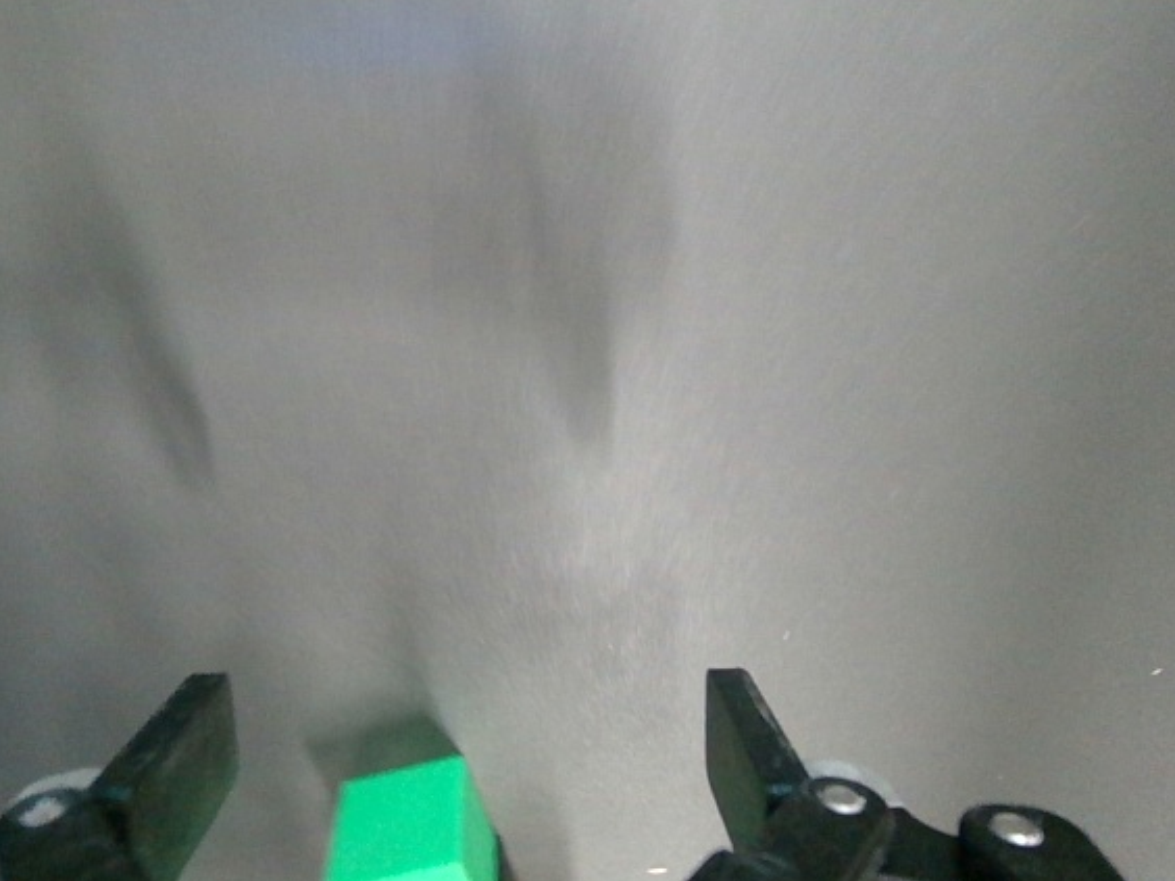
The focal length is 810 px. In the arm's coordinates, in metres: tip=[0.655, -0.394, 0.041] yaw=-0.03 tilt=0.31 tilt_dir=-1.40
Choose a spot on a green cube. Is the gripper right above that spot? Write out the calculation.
Green cube: at (413, 836)
Where the gripper would land: (470, 586)
Gap right in the picture ≈ -0.017 m
Gap up in the picture ≈ -0.059 m
Picture right, in the arm's axes = (cos(yaw), sin(yaw)) = (cos(-0.03), sin(-0.03)) = (1.000, -0.030)
Picture up, in the arm's axes = (-sin(yaw), cos(yaw)) = (0.030, 1.000)
Move = gap right × picture right + gap up × picture up = -0.017 × (1.000, -0.030) + (-0.059) × (0.030, 1.000) = (-0.019, -0.058) m
New position = tip + move = (0.655, -0.394) + (-0.019, -0.058) = (0.636, -0.452) m
Length of the move = √((-0.019)² + (-0.058)²) = 0.061 m
Lined up (within 0.02 m)? 0.061 ≥ 0.02, so no
